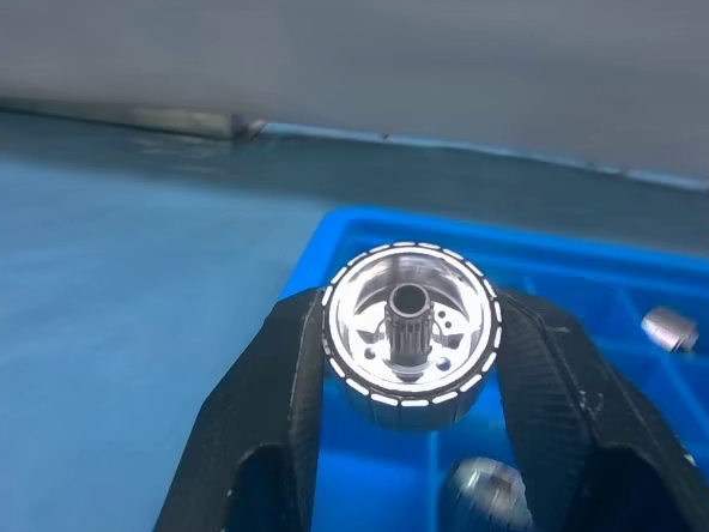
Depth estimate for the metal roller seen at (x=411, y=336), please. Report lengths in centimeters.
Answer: ~8.6 centimeters
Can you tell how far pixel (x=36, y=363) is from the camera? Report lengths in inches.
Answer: ~8.9 inches
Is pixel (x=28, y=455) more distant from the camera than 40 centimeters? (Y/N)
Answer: N
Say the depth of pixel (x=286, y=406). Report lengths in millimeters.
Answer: ~65 millimeters
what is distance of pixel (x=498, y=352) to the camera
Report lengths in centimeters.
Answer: ~9.5 centimeters
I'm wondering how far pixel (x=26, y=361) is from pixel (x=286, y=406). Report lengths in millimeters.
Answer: ~223 millimeters
